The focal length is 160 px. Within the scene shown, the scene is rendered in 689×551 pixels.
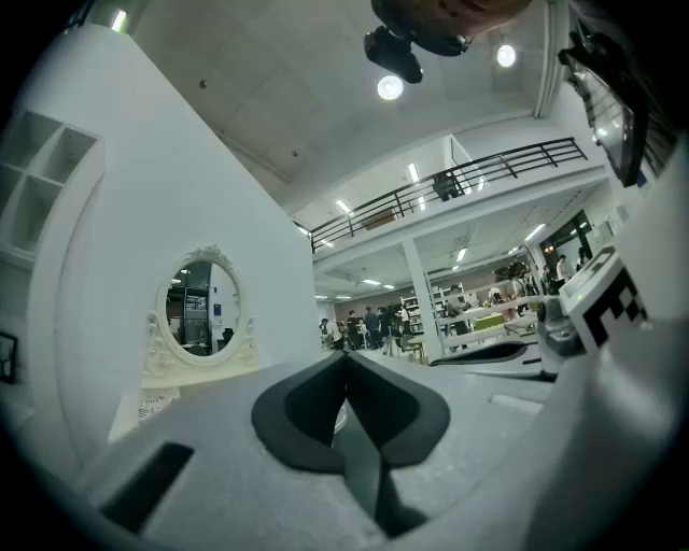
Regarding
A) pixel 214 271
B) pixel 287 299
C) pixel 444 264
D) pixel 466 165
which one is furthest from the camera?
pixel 444 264

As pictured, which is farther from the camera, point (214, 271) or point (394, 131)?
point (394, 131)

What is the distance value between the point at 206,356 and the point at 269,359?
442 millimetres

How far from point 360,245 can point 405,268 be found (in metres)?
2.28

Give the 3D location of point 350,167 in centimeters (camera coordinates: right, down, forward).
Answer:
(13.5, -303.2, 419.4)

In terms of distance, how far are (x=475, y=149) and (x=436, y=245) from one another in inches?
104.82

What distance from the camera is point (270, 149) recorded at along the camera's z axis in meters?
3.72

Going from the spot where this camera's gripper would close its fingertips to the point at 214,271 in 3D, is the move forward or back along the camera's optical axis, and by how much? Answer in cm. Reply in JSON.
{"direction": "forward", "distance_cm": 77.4}

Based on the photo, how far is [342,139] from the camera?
3750 millimetres

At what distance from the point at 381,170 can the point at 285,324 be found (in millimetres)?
5112

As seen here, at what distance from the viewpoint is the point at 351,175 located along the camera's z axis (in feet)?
14.29

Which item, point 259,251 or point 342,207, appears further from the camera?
point 342,207

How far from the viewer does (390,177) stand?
470.8 cm

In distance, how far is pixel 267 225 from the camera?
4.444 feet

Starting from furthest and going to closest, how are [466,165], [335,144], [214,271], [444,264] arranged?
[444,264] > [335,144] > [466,165] > [214,271]

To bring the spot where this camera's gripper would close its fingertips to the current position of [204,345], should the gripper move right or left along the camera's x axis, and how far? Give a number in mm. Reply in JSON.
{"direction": "left", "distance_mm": 821}

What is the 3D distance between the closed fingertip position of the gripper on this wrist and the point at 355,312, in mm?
5665

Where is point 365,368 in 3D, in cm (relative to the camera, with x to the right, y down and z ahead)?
(1.1, 5.5, 8.4)

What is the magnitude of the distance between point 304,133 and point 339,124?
97.8 centimetres

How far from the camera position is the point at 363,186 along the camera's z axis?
198.74 inches

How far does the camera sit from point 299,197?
16.411 ft

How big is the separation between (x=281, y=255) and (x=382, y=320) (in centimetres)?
423.9

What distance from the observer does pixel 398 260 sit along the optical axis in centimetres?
444.3

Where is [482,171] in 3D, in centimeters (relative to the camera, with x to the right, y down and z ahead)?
(300.6, -222.2, 258.8)

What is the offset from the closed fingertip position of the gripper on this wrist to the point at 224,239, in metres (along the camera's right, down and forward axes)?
(-0.845, -0.283, 0.851)

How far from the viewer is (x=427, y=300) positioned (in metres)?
2.69

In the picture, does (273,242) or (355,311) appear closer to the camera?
(273,242)
